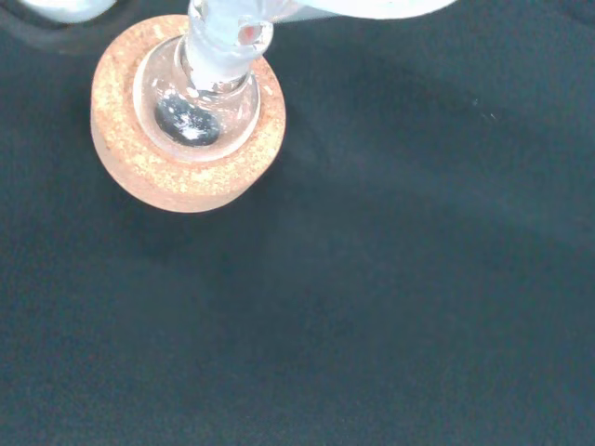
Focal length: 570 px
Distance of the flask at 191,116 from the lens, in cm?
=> 22.2 cm
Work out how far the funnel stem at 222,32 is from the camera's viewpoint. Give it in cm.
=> 17.2 cm
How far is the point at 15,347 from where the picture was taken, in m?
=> 0.217 m
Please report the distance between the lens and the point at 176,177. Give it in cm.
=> 22.5 cm
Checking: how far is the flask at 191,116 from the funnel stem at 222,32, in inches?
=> 2.2 in
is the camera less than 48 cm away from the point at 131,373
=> yes
